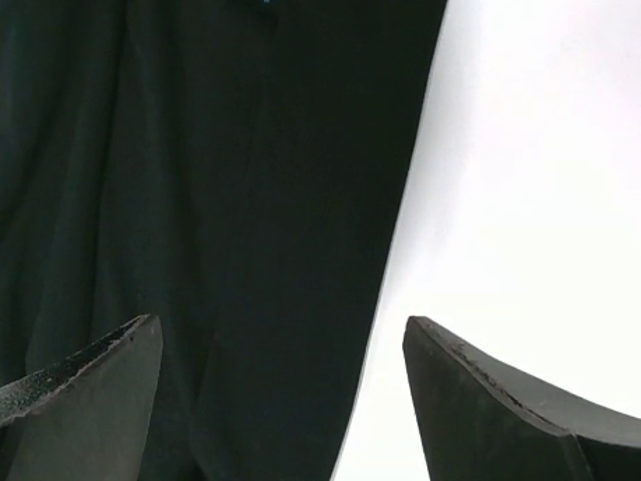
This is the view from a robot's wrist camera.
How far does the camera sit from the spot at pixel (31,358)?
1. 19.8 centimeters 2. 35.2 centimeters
2

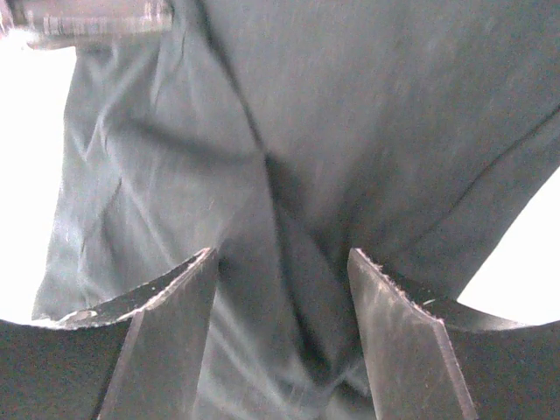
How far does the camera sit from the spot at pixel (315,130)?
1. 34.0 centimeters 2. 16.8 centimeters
2

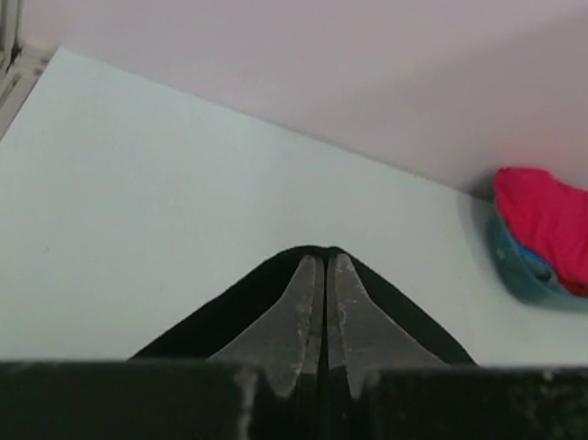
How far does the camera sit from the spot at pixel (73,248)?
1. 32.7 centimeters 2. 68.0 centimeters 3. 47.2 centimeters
2

